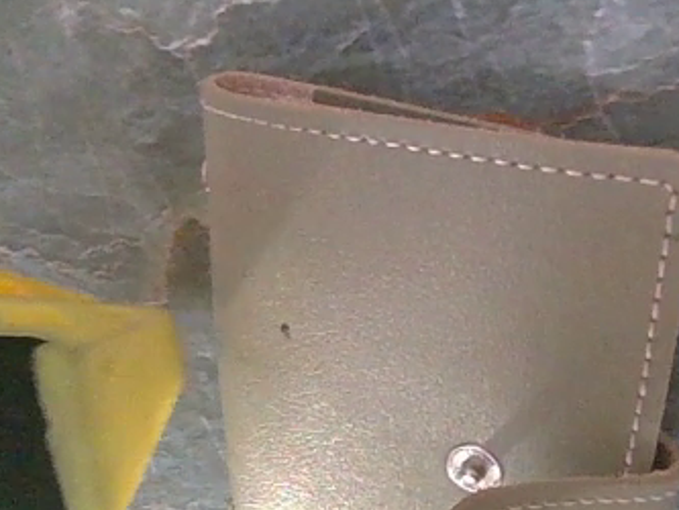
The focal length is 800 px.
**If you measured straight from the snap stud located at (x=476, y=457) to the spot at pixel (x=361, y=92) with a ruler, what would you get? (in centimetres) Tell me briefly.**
Around 5.9 cm, point to point.

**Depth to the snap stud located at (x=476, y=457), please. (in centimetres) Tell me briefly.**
Around 11.6 cm.

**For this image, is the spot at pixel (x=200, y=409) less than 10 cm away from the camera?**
no

